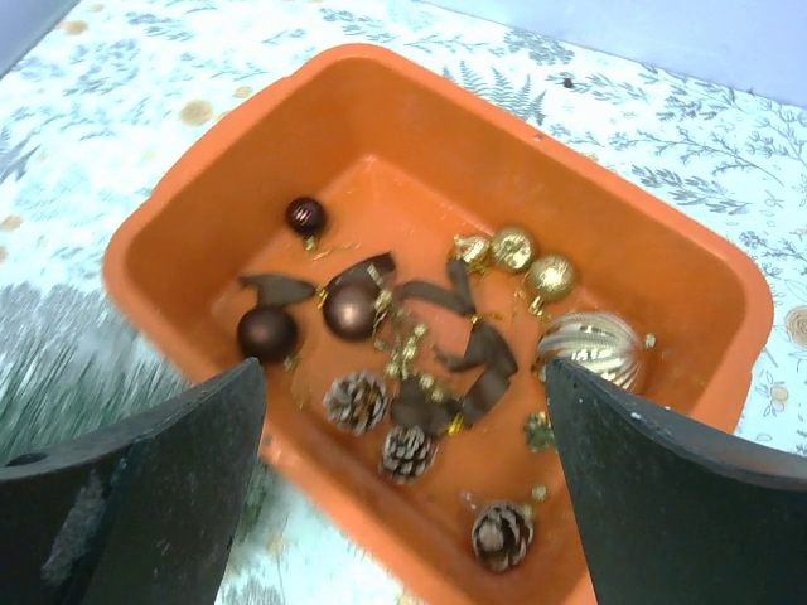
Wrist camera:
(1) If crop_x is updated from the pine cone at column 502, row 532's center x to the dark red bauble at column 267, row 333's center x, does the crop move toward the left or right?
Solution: left
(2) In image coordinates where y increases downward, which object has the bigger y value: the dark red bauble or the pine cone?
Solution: the pine cone
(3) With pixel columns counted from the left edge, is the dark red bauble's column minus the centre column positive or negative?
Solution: negative
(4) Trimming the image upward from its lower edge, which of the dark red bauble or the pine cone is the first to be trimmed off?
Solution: the pine cone
